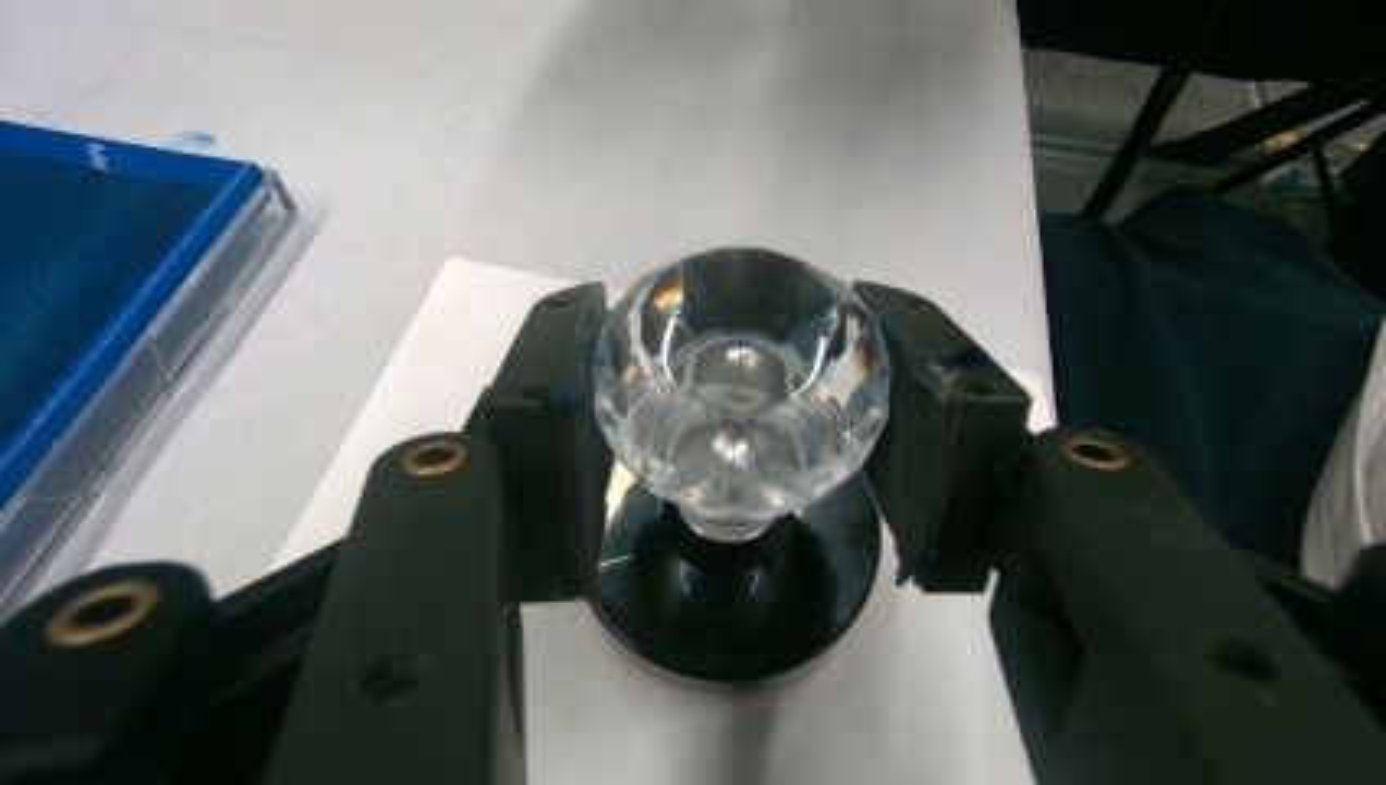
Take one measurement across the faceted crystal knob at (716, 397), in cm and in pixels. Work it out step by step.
Actual span ~ 3.4 cm
Opposite edges: (616, 454), (866, 313)
Span in the image = sqrt((866 - 616)**2 + (454 - 313)**2) = 287 px
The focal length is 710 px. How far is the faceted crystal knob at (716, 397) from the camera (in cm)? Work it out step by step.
Distance from the camera = focal length * actual span / span in the image = 710 * 3.4 / 287 = 8.4 cm
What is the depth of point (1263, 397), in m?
0.215
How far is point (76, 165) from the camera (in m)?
0.167
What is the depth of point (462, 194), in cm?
18.4
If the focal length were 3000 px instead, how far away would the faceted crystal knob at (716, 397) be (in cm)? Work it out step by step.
Distance from the camera = focal length * actual span / span in the image = 3000 * 3.4 / 287 = 35.5 cm
